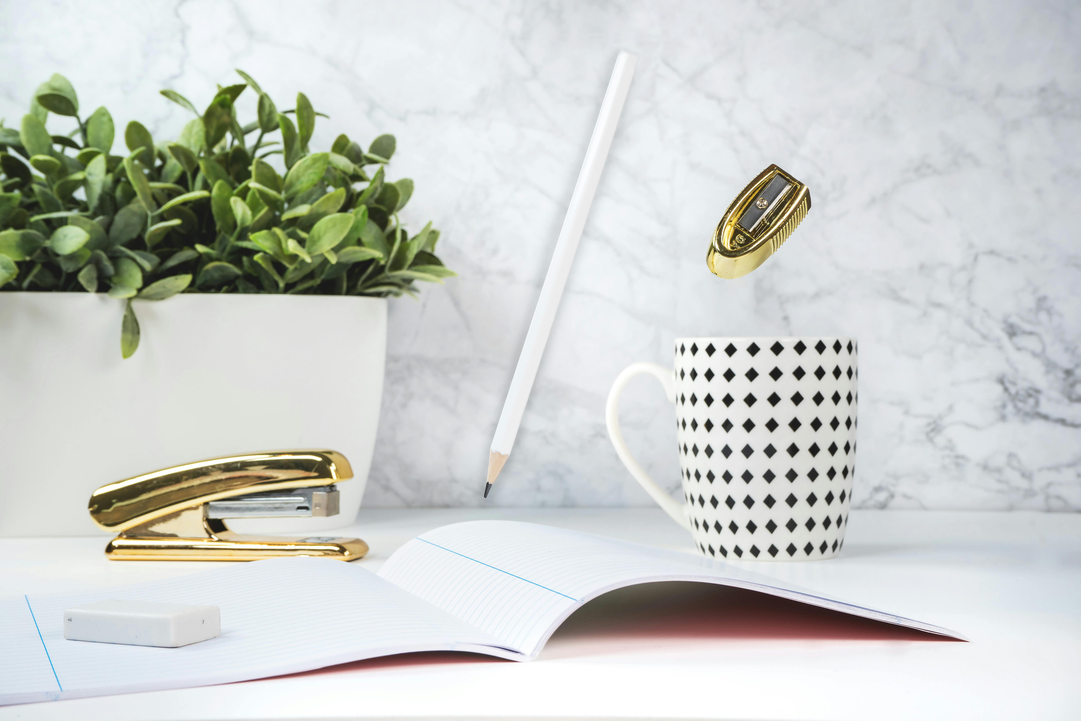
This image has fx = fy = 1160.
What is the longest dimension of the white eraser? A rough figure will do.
around 5 cm

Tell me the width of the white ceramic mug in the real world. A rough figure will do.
around 9 cm

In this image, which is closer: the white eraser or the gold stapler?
the white eraser

